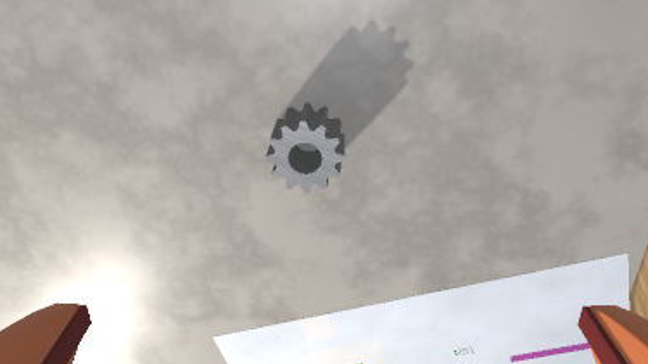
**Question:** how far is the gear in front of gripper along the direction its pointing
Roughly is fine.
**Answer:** 4 in

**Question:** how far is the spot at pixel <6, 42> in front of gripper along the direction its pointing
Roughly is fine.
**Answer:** 5 in

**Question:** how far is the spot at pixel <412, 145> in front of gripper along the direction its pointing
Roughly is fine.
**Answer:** 5 in

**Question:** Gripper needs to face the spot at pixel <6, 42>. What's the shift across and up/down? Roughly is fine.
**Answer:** 5 in to the left, 1 in up

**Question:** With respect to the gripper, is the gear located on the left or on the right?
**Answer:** left

